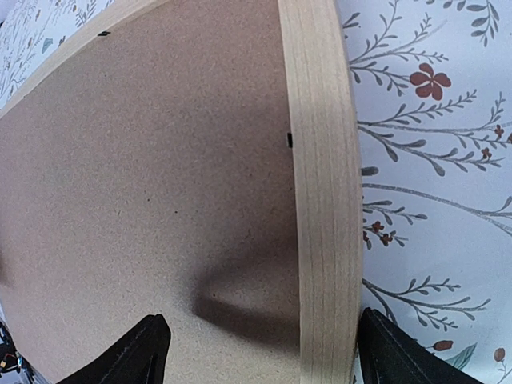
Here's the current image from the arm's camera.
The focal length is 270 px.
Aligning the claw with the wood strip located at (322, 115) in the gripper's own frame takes 20 mm right and 73 mm up.
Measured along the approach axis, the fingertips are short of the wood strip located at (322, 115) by 26 mm.
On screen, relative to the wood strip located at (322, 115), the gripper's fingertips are lower.
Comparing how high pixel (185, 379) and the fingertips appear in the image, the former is lower.
